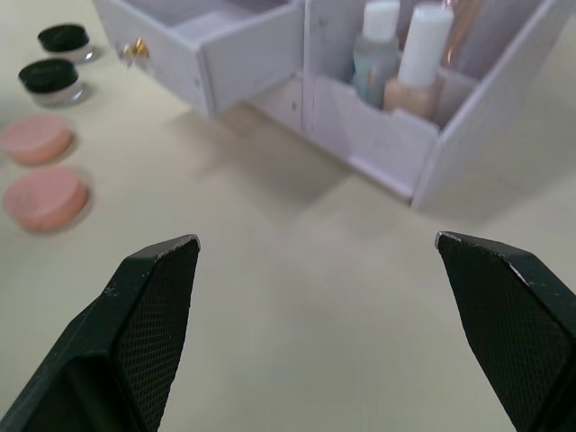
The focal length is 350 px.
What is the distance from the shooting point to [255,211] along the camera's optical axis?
27.2 centimetres

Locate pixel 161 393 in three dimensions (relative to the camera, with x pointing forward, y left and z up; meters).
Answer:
(0.072, 0.026, -0.037)

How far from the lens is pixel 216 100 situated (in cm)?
22.7

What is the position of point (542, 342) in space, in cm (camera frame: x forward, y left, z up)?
(6.2, -4.5, -2.3)

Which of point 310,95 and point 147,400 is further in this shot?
point 310,95

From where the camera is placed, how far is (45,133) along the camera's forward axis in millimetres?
322

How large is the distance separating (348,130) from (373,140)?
2.3cm

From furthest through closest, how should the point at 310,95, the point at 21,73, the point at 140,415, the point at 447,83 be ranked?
the point at 21,73
the point at 310,95
the point at 447,83
the point at 140,415

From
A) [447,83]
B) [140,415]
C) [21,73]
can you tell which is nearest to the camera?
[140,415]

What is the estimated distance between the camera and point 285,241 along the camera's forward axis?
253mm

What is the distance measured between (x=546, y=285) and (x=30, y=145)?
0.377 metres

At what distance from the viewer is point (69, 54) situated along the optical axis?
418 millimetres

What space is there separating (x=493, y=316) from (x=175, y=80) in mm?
228

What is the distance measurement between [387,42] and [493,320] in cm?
21.5

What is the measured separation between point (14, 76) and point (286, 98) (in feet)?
1.097

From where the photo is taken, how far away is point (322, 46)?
0.256m

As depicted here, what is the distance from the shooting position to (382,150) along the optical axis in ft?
0.865

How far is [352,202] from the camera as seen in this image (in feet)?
0.914

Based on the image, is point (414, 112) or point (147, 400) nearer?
point (147, 400)

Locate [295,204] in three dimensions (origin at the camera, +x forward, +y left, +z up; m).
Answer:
(0.277, -0.005, 0.005)

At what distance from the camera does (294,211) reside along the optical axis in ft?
0.892

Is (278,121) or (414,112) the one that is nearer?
(414,112)

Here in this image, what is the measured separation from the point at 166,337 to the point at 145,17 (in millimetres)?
228
